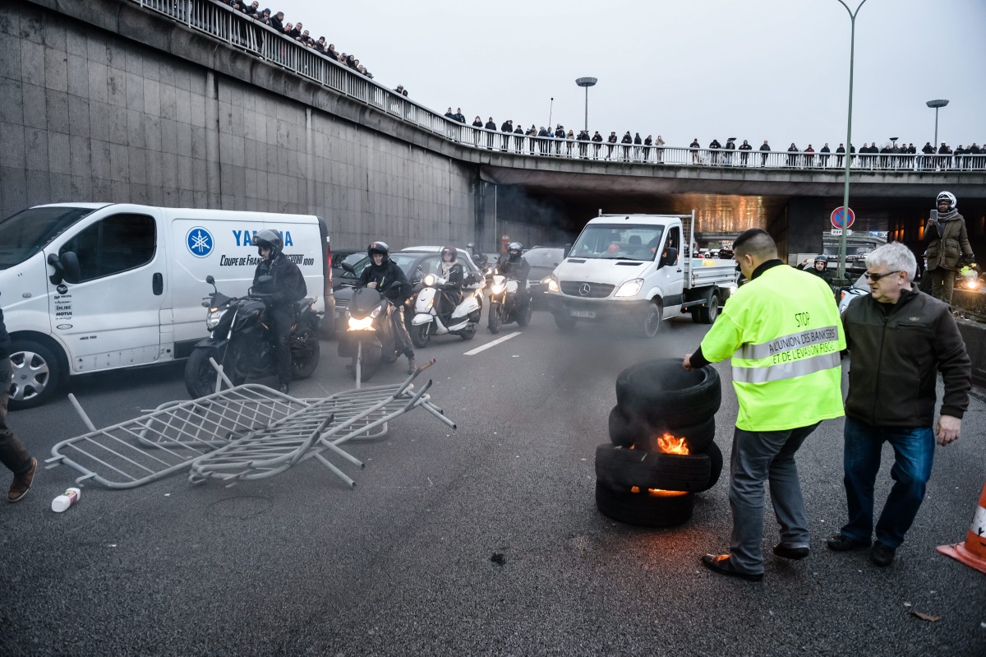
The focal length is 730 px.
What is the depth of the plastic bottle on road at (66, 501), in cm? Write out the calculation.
Edges: (52, 510), (80, 489)
Real size ≈ 21.1 cm
Apparent size = √((80 − 52)² + (510 − 489)²) = 35 px
Distance from the camera = focal length × real size ÷ apparent size = 730 × 21.1 ÷ 35 = 440.1 cm
